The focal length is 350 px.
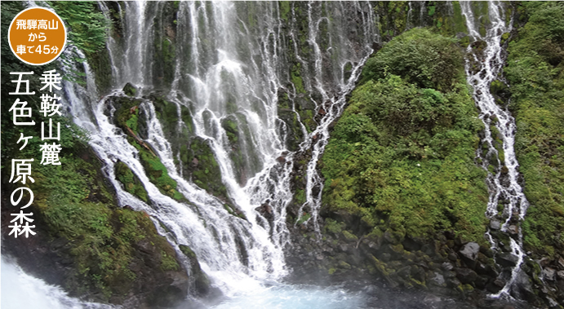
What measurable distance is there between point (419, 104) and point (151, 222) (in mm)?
9973

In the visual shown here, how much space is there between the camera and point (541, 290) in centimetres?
932

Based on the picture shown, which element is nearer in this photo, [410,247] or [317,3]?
[410,247]

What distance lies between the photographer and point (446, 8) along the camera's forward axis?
18.2 meters

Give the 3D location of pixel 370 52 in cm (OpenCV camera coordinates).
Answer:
(467, -541, 1847)

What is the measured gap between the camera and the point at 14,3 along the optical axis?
813 cm

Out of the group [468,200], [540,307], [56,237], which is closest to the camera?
[56,237]

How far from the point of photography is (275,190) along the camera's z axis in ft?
43.6

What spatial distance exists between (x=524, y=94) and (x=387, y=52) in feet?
17.9

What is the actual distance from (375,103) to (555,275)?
7611mm

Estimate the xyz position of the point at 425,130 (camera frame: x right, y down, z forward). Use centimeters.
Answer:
(519, -88, 1259)

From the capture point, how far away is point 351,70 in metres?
17.8

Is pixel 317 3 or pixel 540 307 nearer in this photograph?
pixel 540 307

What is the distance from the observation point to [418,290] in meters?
10.0

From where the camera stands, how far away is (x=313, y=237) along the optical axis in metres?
11.8

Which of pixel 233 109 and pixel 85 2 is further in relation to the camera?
pixel 233 109

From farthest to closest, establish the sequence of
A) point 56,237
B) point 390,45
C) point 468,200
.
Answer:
point 390,45
point 468,200
point 56,237

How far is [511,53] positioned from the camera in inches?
596

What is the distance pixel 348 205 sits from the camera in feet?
38.5

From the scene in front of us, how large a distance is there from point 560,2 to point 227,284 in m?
18.3

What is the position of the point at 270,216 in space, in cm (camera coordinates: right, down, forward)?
(-41, 224, 1260)

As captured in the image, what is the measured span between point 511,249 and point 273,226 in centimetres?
728

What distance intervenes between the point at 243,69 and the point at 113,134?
651cm
